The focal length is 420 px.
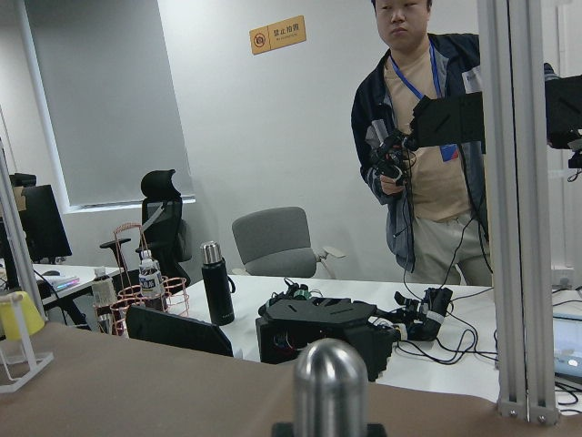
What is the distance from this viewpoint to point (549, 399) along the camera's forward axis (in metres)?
0.517

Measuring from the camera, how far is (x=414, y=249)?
1.583 m

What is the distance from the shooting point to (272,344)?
3.139 ft

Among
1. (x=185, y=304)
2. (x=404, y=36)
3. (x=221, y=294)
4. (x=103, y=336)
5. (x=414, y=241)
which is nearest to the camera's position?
(x=103, y=336)

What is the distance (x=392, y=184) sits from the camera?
146.4cm

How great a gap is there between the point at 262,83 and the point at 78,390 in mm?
2306

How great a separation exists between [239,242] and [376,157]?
119.6 cm

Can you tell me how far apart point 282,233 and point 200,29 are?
1575 millimetres

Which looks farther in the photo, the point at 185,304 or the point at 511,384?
the point at 185,304

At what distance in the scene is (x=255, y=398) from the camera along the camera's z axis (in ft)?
2.220

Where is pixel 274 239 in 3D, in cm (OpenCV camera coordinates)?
(-10.0, 12.7, 233.8)

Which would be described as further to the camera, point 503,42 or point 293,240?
point 293,240

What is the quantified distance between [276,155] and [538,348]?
2412 millimetres

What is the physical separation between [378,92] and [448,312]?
2.578ft

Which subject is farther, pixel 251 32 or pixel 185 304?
pixel 251 32

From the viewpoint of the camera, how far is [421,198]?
1515 millimetres

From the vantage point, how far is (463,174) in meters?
1.422

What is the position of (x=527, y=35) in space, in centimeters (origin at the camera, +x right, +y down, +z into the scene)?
(25.1, -19.3, 44.7)

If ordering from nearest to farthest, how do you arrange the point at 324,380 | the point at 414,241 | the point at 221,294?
1. the point at 324,380
2. the point at 221,294
3. the point at 414,241

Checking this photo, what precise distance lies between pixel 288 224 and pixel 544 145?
75.91 inches

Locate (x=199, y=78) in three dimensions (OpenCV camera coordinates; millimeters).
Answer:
(-654, -977, 2971)

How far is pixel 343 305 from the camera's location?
0.933 m

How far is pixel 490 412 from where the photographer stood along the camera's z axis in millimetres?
561
